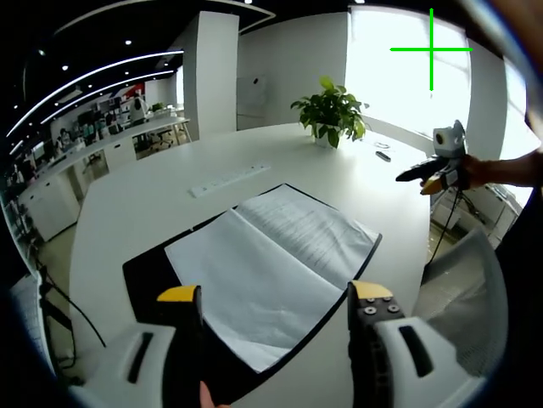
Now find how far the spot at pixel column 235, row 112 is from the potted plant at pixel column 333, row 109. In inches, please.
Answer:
100.5 inches
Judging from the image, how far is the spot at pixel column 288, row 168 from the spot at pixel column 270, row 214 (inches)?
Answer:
11.2 inches
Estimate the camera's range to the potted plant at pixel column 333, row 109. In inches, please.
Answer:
29.4 inches
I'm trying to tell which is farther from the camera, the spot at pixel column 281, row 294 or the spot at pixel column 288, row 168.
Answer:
the spot at pixel column 288, row 168
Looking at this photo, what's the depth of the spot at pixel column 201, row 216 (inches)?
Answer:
15.9 inches
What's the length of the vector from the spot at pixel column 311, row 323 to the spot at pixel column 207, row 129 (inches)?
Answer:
117.4 inches
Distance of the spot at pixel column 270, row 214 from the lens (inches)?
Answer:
15.9 inches
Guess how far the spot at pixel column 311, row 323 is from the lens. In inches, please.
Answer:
8.4 inches
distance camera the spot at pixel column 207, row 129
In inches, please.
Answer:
102.3 inches
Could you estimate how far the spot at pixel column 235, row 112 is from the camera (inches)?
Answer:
110.8 inches
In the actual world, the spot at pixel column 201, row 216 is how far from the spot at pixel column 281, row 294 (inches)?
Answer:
10.3 inches
